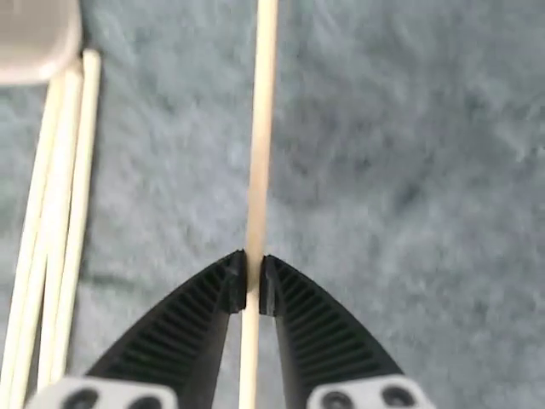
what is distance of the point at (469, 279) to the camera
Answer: 157 mm.
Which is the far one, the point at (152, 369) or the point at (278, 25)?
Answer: The point at (278, 25).
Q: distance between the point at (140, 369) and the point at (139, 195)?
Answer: 86 mm.
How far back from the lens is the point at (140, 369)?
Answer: 81 mm.
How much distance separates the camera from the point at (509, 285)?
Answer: 157 mm.
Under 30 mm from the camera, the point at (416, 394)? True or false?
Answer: False.
